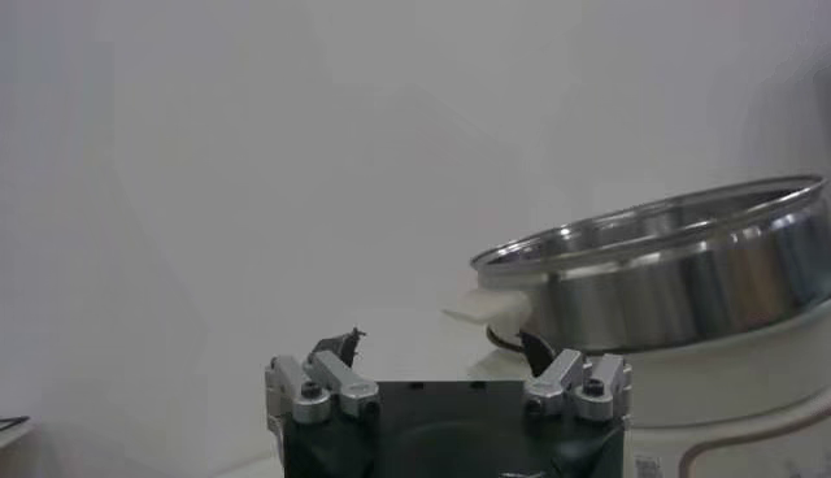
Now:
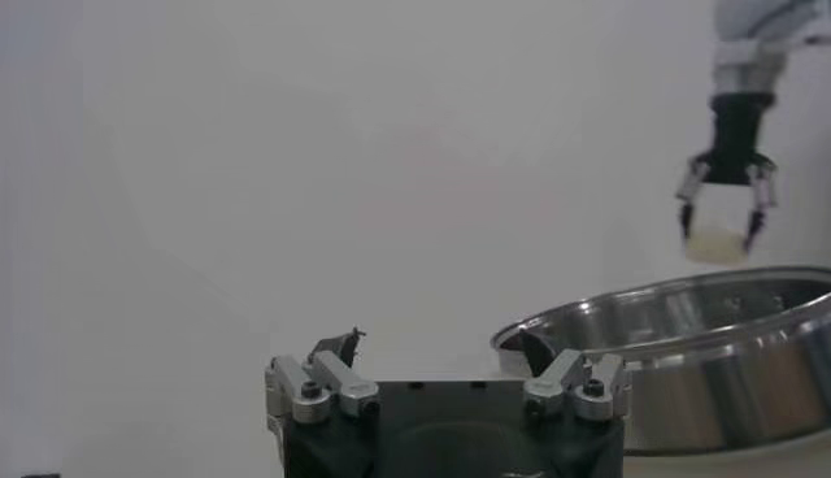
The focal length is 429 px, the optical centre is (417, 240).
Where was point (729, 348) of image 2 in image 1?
[703, 245]
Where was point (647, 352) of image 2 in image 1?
[622, 253]
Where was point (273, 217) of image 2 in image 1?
[244, 148]
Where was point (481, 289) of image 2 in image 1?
[461, 221]
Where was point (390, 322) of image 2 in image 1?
[370, 256]
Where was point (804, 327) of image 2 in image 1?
[777, 224]
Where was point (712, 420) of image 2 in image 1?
[684, 315]
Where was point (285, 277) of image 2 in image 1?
[260, 211]
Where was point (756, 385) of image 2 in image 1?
[728, 279]
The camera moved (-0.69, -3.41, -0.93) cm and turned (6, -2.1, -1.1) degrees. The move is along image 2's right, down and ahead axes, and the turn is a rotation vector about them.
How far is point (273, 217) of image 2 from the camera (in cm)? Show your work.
Same point in image 1: (244, 148)
Lens distortion: small
With the camera's turn undone = (244, 148) rotated by (-6, 2.1, 1.1) degrees = (266, 192)
Shift in y = 192 - 217 = -25 px
Pixels from centre = 192 - 240 = -48 px
Depth = (focal length · move down - pixels from centre · move ahead) / shift = (429 · (-3.41) - (-48) · (-0.93)) / (-25) = (-1462.89 - 44.64) / (-25) = -1507.53 / (-25) = 60.3 cm
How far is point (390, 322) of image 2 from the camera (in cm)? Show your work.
Same point in image 1: (370, 256)
Lens distortion: small
With the camera's turn undone = (370, 256) rotated by (-6, 2.1, 1.1) degrees = (385, 300)
Shift in y = 300 - 322 = -22 px
Pixels from centre = 300 - 240 = 60 px
Depth = (focal length · move down - pixels from centre · move ahead) / shift = (429 · (-3.41) - 60 · (-0.93)) / (-22) = (-1462.89 - (-55.8)) / (-22) = -1407.09 / (-22) = 64.0 cm
